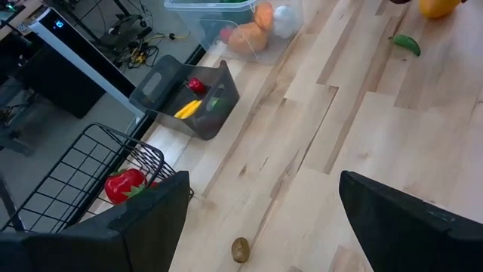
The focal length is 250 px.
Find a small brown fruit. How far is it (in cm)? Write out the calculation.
Location: (241, 249)
Edges: (231, 250), (250, 250)
Size in the image = 250 − 231 = 19 px
Physical size ≈ 2.5 cm
Depth = focal length × physical size ÷ size in the image = 250 × 2.5 ÷ 19 = 32.9 cm
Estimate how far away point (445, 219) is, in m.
0.06
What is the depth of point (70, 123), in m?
2.47
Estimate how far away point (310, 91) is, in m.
0.43
